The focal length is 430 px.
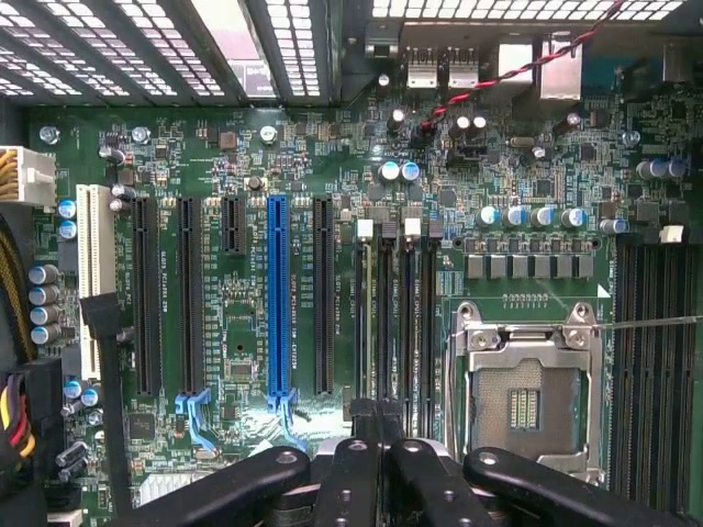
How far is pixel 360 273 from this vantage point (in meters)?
0.202

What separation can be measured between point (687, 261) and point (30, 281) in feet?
1.011

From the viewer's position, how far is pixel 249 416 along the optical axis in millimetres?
206

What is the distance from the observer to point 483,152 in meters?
0.192

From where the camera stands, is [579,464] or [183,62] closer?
[183,62]

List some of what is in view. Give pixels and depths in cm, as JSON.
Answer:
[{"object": "bare processor socket", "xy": [527, 389], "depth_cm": 20.6}]

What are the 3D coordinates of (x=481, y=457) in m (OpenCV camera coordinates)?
(0.031, 0.044, 0.101)

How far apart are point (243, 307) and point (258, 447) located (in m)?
0.068

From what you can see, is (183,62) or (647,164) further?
(647,164)

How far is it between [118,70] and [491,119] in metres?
0.159

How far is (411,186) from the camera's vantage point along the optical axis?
20.3 cm

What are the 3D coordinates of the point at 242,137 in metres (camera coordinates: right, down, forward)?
(-0.050, -0.061, 0.200)

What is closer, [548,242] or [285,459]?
[285,459]

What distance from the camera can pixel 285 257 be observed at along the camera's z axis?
0.644 feet

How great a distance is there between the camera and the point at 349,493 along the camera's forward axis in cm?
8.6

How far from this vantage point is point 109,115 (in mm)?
198

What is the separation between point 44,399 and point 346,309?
0.458 feet

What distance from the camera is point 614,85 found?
0.661 feet
